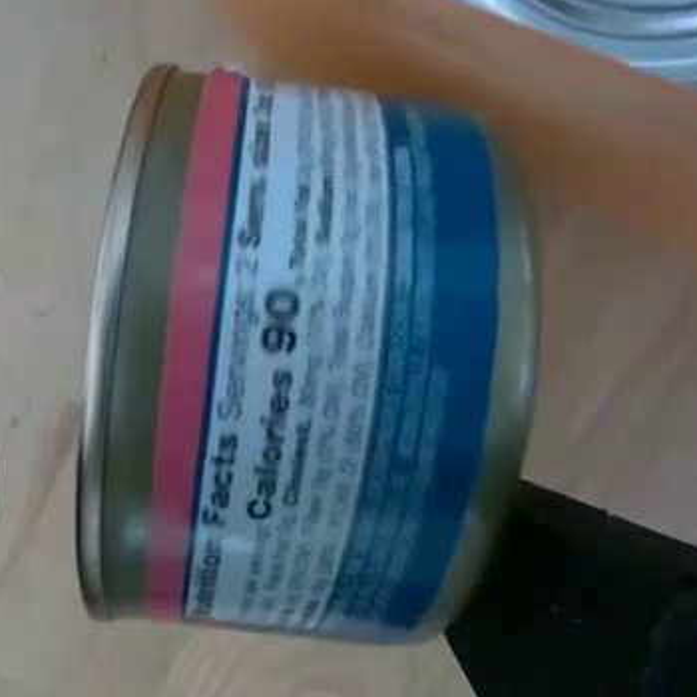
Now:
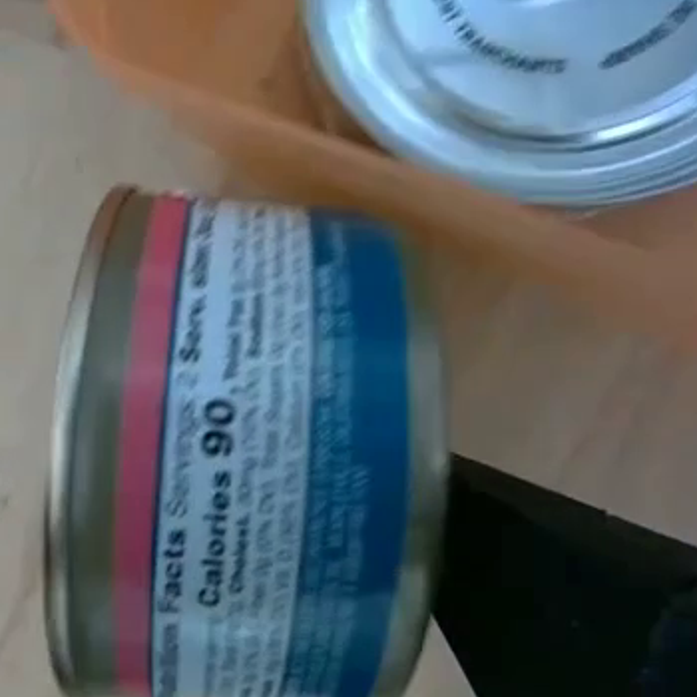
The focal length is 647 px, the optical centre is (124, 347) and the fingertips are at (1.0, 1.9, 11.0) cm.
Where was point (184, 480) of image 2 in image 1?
[239, 379]
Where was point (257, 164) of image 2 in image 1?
[308, 45]
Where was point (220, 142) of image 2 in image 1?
[260, 32]
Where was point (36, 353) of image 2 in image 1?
[53, 266]
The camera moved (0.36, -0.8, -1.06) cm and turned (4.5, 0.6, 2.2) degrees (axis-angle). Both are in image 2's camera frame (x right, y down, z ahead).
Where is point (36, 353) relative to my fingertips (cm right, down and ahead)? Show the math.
Match in image 1: (53, 266)
Lens distortion: small
Without the rotation = (53, 266) rotated by (-4.5, -0.6, -2.2) degrees = (45, 320)
Shift in y = 320 - 353 = -33 px
Pixels from centre = 320 - 347 = -27 px
Depth = (focal length * move down - pixels from centre * move ahead) / shift = (647 * (-0.8) - (-27) * (-1.06)) / (-33) = (-517.6 - 28.62) / (-33) = -546.22 / (-33) = 16.6 cm
Right of the camera = (x - centre x) * depth / focal length = (36 - 124) * 16.6 / 647 = -2.3 cm
Down from the camera = (y - centre y) * depth / focal length = (353 - 347) * 16.6 / 647 = 0.2 cm
From the fingertips = (right, down, depth) - fingertips = (-2.3, 0.2, 16.6) - (1.0, 1.9, 11.0) = (-3.3, -1.7, 5.6) cm
Would closing now pinch that exact spot? no
